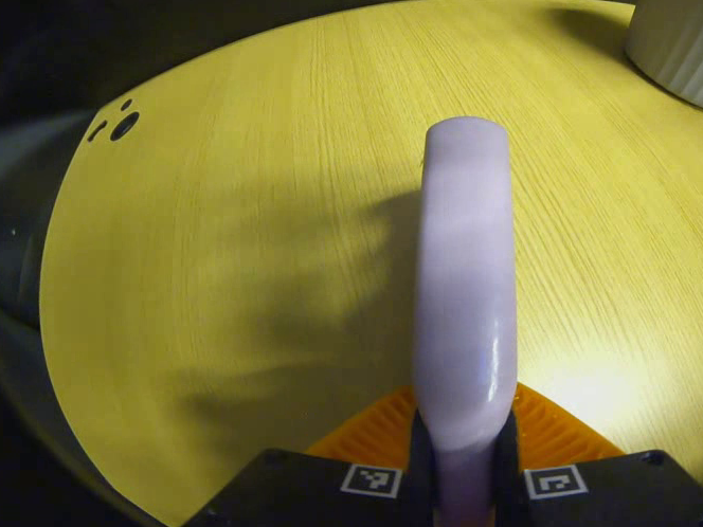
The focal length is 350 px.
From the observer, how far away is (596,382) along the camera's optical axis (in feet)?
0.451

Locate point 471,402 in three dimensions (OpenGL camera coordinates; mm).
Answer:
(32, -48, -89)

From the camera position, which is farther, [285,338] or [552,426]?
[285,338]

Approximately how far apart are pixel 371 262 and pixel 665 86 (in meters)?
0.342

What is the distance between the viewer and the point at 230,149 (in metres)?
0.244

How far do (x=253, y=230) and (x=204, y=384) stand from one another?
11.6 centimetres

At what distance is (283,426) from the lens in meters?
0.171

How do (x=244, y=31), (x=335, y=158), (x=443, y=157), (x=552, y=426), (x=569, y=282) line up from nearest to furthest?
1. (x=552, y=426)
2. (x=443, y=157)
3. (x=569, y=282)
4. (x=335, y=158)
5. (x=244, y=31)

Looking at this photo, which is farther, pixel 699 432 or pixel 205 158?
pixel 205 158

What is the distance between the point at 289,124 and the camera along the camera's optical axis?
23.8 cm

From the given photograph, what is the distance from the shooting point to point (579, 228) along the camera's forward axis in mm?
166

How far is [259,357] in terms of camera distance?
0.614ft

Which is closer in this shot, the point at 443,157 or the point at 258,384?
the point at 443,157

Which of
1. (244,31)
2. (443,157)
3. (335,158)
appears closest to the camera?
(443,157)

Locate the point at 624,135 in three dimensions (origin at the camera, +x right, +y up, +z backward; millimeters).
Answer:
(201, 111, -178)

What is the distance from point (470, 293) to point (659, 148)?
24.0cm

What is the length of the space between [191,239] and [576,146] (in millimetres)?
283

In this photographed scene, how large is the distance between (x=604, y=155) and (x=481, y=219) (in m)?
0.166

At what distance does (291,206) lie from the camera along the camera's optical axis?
0.212 m

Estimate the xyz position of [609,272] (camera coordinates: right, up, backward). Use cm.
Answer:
(14.6, -1.0, -15.4)

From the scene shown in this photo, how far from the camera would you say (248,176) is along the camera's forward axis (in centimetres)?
23.0

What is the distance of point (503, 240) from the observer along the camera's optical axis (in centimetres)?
10.1

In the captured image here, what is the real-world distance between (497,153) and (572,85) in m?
0.199
